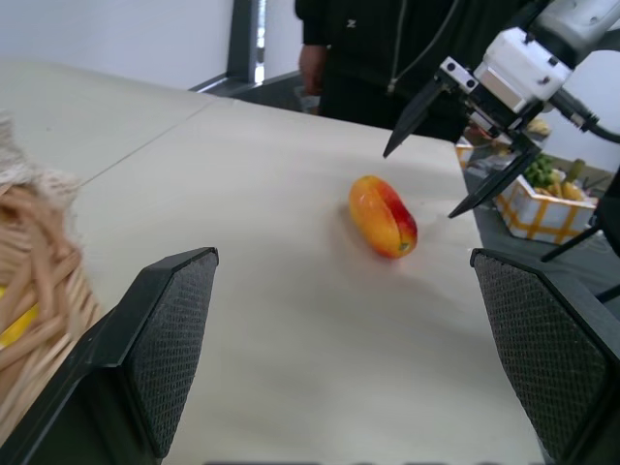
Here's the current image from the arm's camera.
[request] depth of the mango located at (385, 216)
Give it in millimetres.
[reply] 307 mm
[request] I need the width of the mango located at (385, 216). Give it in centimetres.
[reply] 4.3 cm
